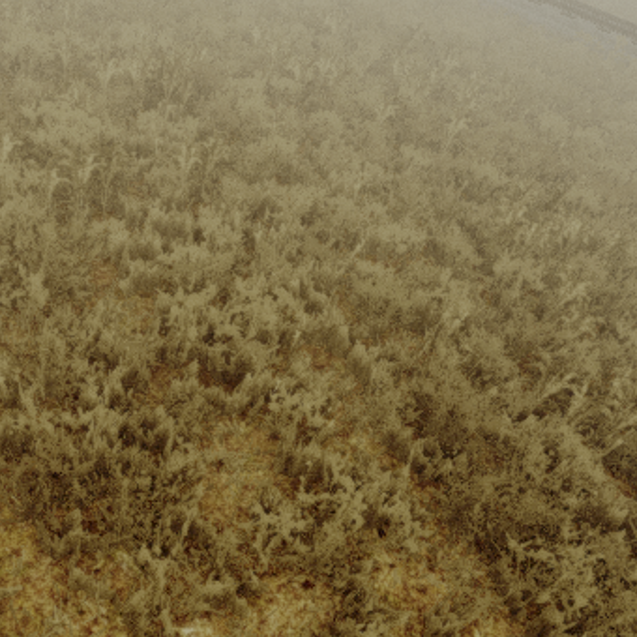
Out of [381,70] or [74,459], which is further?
[381,70]

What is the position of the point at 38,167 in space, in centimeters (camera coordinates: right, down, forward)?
(-257, -138, 514)

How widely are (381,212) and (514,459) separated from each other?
3.48m

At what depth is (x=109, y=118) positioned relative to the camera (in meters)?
6.32

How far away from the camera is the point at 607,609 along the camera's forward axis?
4081 millimetres

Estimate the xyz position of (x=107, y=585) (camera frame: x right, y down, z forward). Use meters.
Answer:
(-1.20, 1.49, 3.35)

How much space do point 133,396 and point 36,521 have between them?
129cm

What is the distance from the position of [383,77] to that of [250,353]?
739cm

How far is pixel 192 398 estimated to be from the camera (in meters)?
4.32

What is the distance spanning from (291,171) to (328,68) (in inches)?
125

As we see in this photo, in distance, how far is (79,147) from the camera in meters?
6.31

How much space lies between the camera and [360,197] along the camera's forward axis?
292 inches

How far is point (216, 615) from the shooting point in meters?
3.66

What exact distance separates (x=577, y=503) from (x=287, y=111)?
573cm

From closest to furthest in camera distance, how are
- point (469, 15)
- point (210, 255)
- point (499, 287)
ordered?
1. point (210, 255)
2. point (499, 287)
3. point (469, 15)

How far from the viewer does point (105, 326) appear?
4.47 m

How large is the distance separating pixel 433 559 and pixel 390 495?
51 centimetres

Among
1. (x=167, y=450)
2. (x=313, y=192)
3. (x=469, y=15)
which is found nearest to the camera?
(x=167, y=450)

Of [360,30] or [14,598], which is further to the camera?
[360,30]

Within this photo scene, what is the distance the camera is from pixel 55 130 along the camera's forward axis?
18.4 feet

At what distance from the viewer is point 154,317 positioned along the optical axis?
5.02 m

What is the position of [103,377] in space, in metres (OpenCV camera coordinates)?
(-1.56, 0.42, 4.21)

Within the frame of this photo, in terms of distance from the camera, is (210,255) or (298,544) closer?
(298,544)
